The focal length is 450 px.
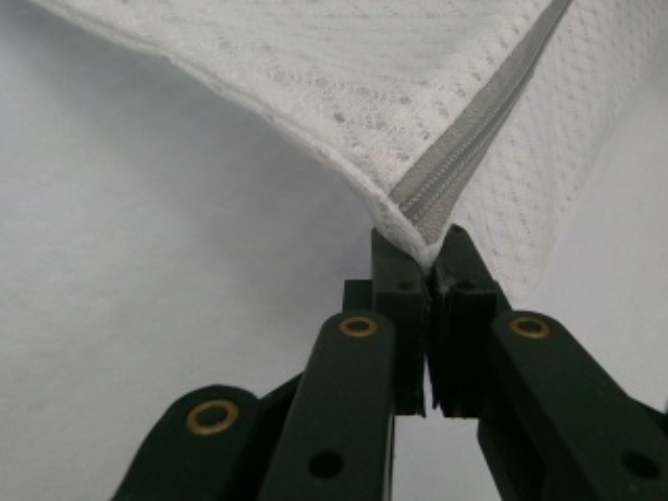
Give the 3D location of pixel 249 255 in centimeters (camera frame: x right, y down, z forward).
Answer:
(-2.1, 0.1, 11.8)

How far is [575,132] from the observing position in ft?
0.561

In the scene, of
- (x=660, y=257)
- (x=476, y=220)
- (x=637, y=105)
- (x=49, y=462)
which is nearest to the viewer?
(x=49, y=462)

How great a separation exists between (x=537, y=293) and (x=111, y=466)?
124mm

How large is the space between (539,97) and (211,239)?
0.431 ft

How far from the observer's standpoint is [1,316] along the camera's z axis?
0.320 feet

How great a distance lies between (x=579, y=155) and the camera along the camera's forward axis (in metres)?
0.170

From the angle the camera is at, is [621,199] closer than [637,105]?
Yes

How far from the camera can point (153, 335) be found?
0.106 metres

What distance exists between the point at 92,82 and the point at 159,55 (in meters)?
0.022

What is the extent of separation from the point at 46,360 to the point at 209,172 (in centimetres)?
5.6

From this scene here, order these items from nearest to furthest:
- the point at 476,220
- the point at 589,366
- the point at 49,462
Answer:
1. the point at 589,366
2. the point at 49,462
3. the point at 476,220

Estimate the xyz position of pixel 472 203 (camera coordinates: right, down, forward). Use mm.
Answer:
(43, -14, 136)

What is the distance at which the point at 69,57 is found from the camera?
0.380 ft

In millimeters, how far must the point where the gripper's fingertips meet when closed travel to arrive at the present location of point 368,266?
16

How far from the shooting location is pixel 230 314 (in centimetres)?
11.2

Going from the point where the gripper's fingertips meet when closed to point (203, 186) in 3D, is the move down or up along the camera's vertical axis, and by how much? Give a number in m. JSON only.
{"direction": "up", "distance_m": 0.023}

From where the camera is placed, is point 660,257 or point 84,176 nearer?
point 84,176

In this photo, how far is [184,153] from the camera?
0.119 meters

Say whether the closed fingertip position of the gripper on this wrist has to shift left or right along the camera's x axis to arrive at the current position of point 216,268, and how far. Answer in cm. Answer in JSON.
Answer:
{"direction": "left", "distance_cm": 4.8}

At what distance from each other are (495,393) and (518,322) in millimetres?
12

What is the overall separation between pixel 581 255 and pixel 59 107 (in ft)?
0.545

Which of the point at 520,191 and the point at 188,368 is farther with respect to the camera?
the point at 520,191

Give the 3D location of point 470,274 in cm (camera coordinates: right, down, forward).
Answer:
(2.4, 0.4, 7.8)

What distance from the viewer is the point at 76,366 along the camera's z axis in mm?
99

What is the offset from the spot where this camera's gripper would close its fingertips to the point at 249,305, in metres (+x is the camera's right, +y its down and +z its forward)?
(-0.040, 0.007, 0.003)

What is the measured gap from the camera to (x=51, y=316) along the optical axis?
100 mm
